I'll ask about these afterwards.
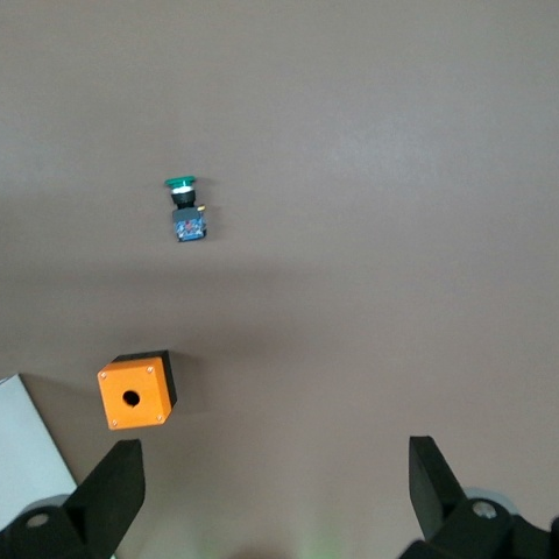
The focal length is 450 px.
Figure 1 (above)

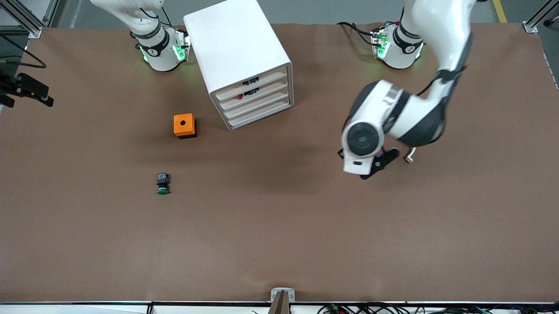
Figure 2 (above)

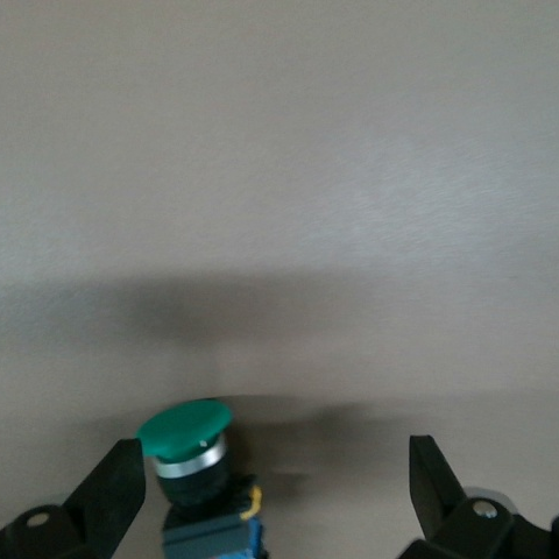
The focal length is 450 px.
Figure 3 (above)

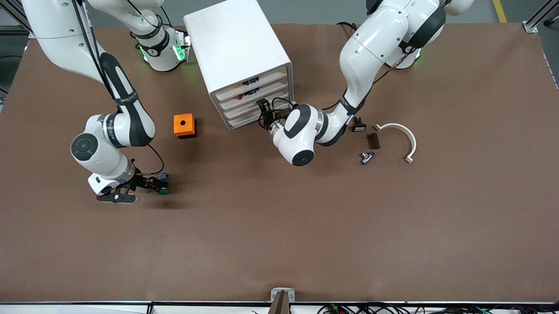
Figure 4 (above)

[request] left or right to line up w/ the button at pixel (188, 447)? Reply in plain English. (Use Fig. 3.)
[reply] The answer is left.
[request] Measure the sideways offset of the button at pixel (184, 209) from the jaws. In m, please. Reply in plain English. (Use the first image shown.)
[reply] Roughly 0.138 metres to the left for the button at pixel (184, 209).
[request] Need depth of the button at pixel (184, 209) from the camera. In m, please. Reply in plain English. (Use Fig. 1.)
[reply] Looks like 0.561 metres.
